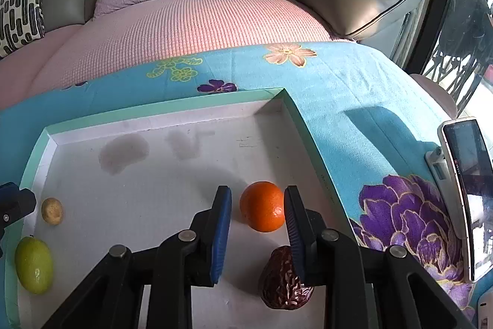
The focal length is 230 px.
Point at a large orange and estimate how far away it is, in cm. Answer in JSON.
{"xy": [261, 199], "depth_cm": 14.3}
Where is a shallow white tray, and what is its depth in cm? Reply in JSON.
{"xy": [130, 174], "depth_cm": 18.8}
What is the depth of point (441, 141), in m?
0.162
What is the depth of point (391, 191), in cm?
17.6
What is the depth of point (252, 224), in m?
0.148
